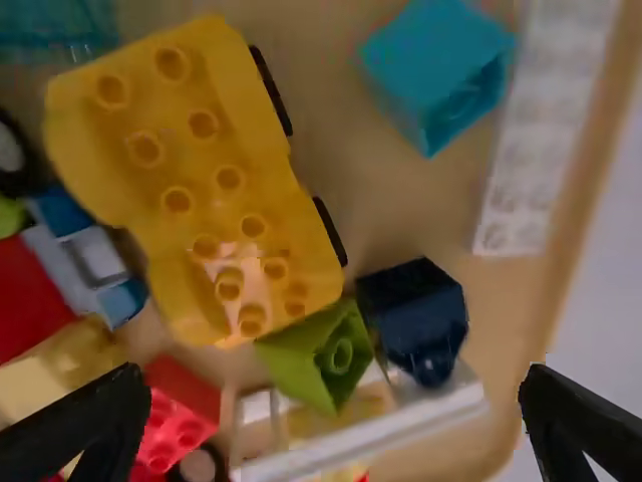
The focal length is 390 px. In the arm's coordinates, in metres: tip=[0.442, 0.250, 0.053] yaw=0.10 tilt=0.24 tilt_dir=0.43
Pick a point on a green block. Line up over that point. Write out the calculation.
Green block: at (323, 356)
Spot straight below the gripper: (302, 299)
Error right in the image ≈ 0.007 m
Error up in the image ≈ -0.027 m
Image right, in the arm's axes = (cos(yaw), sin(yaw)) = (cos(0.10), sin(0.10)) = (0.995, 0.100)
Image up, in the arm's axes = (-sin(yaw), cos(yaw)) = (-0.100, 0.995)
Move = error right * image right + error up * image up = 0.007 * (0.995, 0.100) + (-0.027) * (-0.100, 0.995) = (0.010, -0.026) m
New position = tip + move = (0.442, 0.250) + (0.010, -0.026) = (0.452, 0.224) m
Distance to move = sqrt(0.010^2 + (-0.026)^2) = 0.028 m
Lined up before moving (within 0.02 m)? 0.028 >= 0.02, so no
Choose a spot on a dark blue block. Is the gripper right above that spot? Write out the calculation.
Dark blue block: at (413, 313)
Spot straight below the gripper: (302, 299)
Error right in the image ≈ 0.039 m
Error up in the image ≈ -0.008 m
Image right, in the arm's axes = (cos(yaw), sin(yaw)) = (cos(0.10), sin(0.10)) = (0.995, 0.100)
Image up, in the arm's axes = (-sin(yaw), cos(yaw)) = (-0.100, 0.995)
Move = error right * image right + error up * image up = 0.039 * (0.995, 0.100) + (-0.008) * (-0.100, 0.995) = (0.040, -0.004) m
New position = tip + move = (0.442, 0.250) + (0.040, -0.004) = (0.482, 0.246) m
Distance to move = sqrt(0.040^2 + (-0.004)^2) = 0.040 m
Lined up (within 0.02 m)? 0.040 >= 0.02, so no
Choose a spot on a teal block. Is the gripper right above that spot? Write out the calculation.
Teal block: at (439, 70)
Spot straight below the gripper: (302, 299)
Error right in the image ≈ 0.045 m
Error up in the image ≈ 0.072 m
Image right, in the arm's axes = (cos(yaw), sin(yaw)) = (cos(0.10), sin(0.10)) = (0.995, 0.100)
Image up, in the arm's axes = (-sin(yaw), cos(yaw)) = (-0.100, 0.995)
Move = error right * image right + error up * image up = 0.045 * (0.995, 0.100) + 0.072 * (-0.100, 0.995) = (0.038, 0.076) m
New position = tip + move = (0.442, 0.250) + (0.038, 0.076) = (0.480, 0.326) m
Distance to move = sqrt(0.038^2 + 0.076^2) = 0.085 m
Lined up (within 0.02 m)? 0.085 >= 0.02, so no
